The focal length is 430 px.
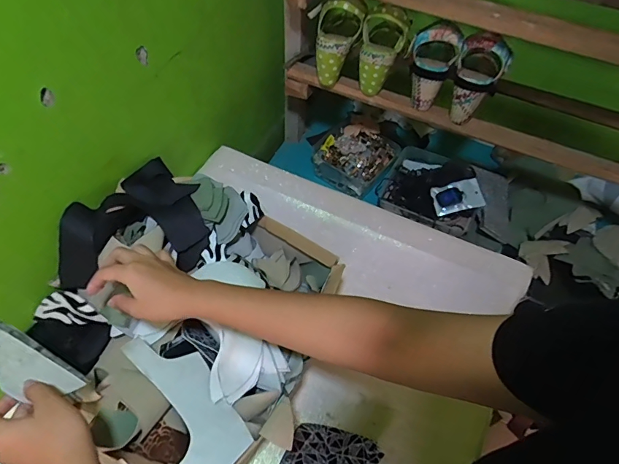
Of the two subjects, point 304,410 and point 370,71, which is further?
point 370,71

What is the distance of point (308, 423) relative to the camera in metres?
0.57

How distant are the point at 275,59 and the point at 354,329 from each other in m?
0.72

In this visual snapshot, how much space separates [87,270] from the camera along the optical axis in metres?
0.55

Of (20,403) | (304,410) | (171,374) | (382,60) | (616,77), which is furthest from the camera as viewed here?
(616,77)

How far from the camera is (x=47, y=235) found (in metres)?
0.53

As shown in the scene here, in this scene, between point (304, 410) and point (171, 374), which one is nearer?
point (171, 374)

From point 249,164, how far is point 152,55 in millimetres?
272

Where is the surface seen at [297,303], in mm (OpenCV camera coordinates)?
(-12, 74, 437)

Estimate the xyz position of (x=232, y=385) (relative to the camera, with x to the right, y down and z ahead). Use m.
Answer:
(-0.092, 0.183, 0.507)

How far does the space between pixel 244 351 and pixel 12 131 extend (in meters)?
0.35

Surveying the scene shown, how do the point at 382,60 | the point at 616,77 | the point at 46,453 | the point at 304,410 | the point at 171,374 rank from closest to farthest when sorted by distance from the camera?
the point at 46,453
the point at 171,374
the point at 304,410
the point at 382,60
the point at 616,77

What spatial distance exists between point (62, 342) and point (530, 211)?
90.6cm

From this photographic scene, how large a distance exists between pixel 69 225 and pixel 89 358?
18.1cm

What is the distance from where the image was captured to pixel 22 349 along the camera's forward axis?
0.43 meters

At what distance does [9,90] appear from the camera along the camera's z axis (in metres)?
0.42

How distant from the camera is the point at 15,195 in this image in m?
0.47

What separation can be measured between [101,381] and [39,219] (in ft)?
0.71

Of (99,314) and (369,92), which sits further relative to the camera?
(369,92)

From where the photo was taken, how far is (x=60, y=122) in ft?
1.62

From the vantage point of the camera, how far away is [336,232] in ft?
2.46

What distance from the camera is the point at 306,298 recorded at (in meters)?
0.44

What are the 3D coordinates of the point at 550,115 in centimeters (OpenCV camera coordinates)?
(50.5, -24.4, 89.5)
